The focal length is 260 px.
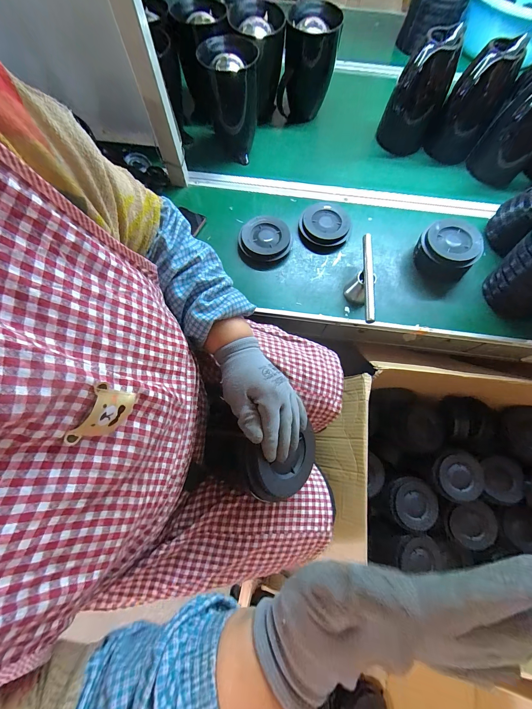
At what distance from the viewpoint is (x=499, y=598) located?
134 mm

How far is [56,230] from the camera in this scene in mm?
178

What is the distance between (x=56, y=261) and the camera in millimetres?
181

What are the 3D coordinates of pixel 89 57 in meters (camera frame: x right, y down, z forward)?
(-0.318, -0.537, 0.477)

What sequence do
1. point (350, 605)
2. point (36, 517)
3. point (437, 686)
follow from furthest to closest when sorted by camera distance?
point (437, 686) → point (36, 517) → point (350, 605)

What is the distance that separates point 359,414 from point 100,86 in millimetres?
825

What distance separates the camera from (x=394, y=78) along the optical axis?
821mm

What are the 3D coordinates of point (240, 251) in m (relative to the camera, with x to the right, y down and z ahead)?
(-0.058, -0.235, 0.600)

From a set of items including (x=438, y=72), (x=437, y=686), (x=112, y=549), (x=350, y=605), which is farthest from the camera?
(x=437, y=686)

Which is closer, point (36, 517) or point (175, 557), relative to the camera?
point (36, 517)

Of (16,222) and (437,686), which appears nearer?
(16,222)

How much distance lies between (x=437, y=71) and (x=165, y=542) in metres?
1.065

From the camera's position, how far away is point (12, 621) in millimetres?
145

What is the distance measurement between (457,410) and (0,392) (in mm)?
865

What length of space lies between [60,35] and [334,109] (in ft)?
2.200

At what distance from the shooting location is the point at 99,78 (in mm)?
502

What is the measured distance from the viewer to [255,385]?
302 millimetres

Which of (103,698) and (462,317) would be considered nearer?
(103,698)

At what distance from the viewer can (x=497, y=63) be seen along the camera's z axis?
1.945 ft

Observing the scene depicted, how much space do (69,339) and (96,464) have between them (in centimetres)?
9.1

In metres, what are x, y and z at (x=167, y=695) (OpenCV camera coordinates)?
(-0.062, 0.215, 0.167)

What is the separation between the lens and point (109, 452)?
0.658ft

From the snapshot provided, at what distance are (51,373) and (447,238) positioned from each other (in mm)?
715
